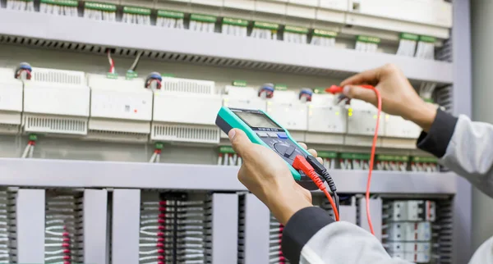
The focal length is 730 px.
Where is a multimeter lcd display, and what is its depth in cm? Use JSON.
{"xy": [256, 120], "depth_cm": 119.5}
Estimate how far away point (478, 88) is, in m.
1.613
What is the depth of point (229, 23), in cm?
145.9
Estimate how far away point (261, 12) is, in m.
1.456
